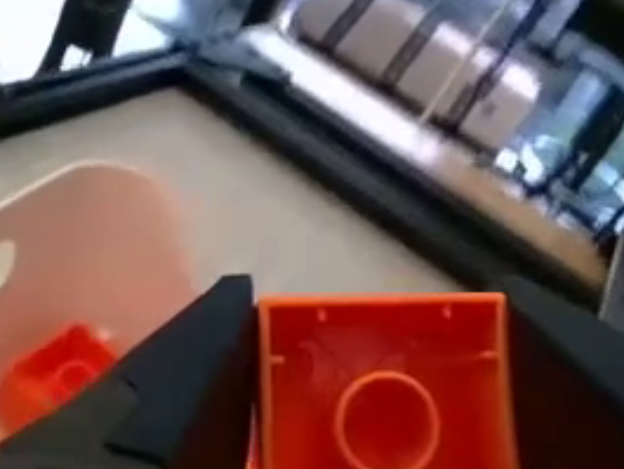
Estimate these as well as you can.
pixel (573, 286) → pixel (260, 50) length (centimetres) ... 29
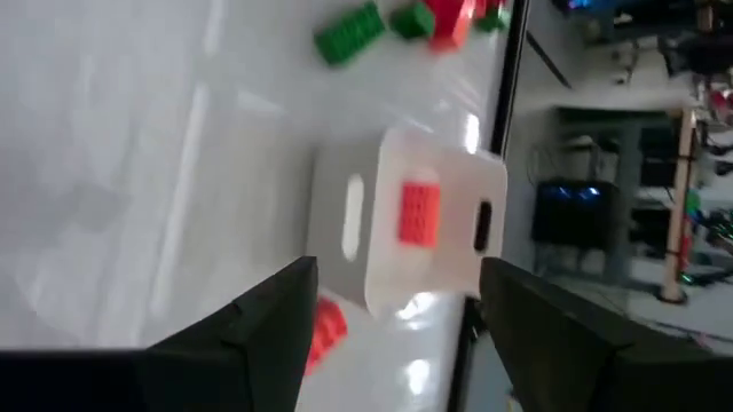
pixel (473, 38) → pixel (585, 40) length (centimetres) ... 358
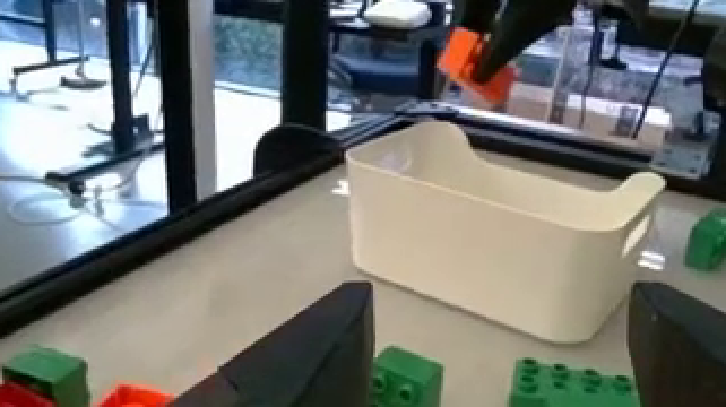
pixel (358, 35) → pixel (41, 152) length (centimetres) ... 165
